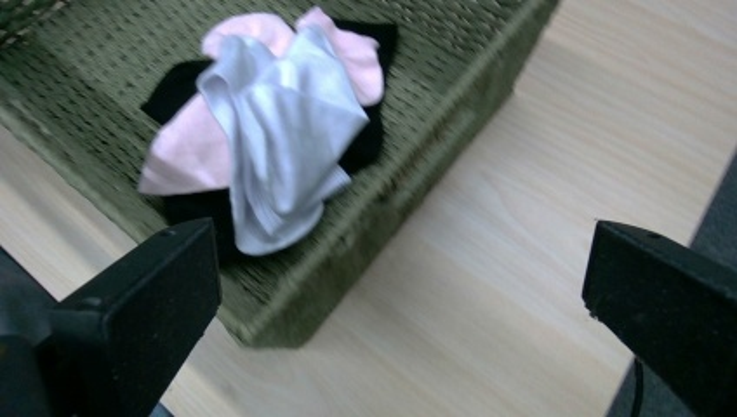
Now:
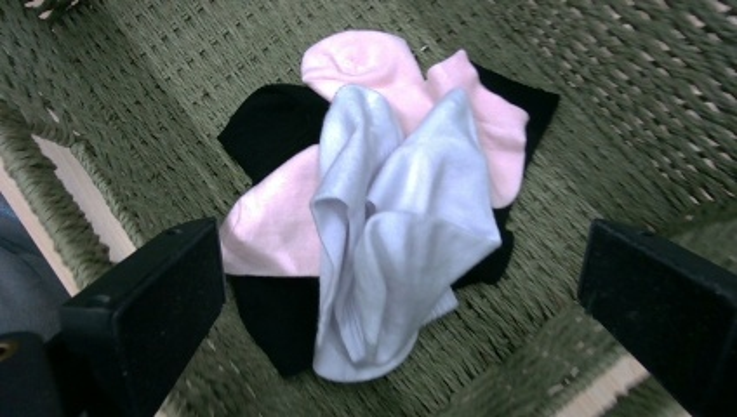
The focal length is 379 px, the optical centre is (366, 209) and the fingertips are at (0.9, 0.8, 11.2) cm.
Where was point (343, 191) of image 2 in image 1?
[222, 72]
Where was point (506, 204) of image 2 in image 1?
[373, 102]
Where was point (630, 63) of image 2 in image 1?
out of view
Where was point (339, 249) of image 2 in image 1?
[231, 125]
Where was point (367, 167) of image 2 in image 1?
[245, 71]
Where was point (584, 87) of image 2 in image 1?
[415, 17]
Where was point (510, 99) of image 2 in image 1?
[359, 32]
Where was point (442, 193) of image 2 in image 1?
[312, 89]
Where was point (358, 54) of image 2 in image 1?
[244, 30]
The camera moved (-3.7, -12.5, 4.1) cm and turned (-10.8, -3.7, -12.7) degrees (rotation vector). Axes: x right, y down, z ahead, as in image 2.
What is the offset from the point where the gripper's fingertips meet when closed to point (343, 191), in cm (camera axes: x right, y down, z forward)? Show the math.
Match in image 1: (222, 72)
Lens distortion: small
With the camera's turn undone = (222, 72) rotated by (10.8, 3.7, 12.7) degrees = (281, -40)
Disparity in y = -40 − 191 = -231 px
Pixels from centre = -40 − 209 = -249 px
Depth = (focal length × move down − pixels from centre × move ahead) ÷ disparity = (379 × (-12.5) − (-249) × 4.1) ÷ (-231) = (-4737.5 − (-1020.9)) ÷ (-231) = -3716.6 ÷ (-231) = 16.1 cm
Right of the camera = (x − centre x) × depth ÷ focal length = (343 − 366) × 16.1 ÷ 379 = -1.0 cm
Down from the camera = (y − centre y) × depth ÷ focal length = (191 − 209) × 16.1 ÷ 379 = -0.8 cm
Offset = (right, down, depth) − fingertips = (-1.0, -0.8, 16.1) − (0.9, 0.8, 11.2) = (-1.9, -1.6, 4.9) cm
Is that point where the fingertips would close? no
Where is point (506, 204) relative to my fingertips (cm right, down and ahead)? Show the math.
Match in image 1: (373, 102)
Lens distortion: small
With the camera's turn undone = (373, 102) rotated by (10.8, 3.7, 12.7) degrees = (432, 27)
Disparity in y = 27 − 204 = -177 px
Pixels from centre = 27 − 209 = -182 px
Depth = (focal length × move down − pixels from centre × move ahead) ÷ disparity = (379 × (-12.5) − (-182) × 4.1) ÷ (-177) = (-4737.5 − (-746.2)) ÷ (-177) = -3991.3 ÷ (-177) = 22.5 cm
Right of the camera = (x − centre x) × depth ÷ focal length = (506 − 366) × 22.5 ÷ 379 = 8.3 cm
Down from the camera = (y − centre y) × depth ÷ focal length = (204 − 209) × 22.5 ÷ 379 = -0.3 cm
Offset = (right, down, depth) − fingertips = (8.3, -0.3, 22.5) − (0.9, 0.8, 11.2) = (7.4, -1.1, 11.3) cm
Is that point where the fingertips would close? no
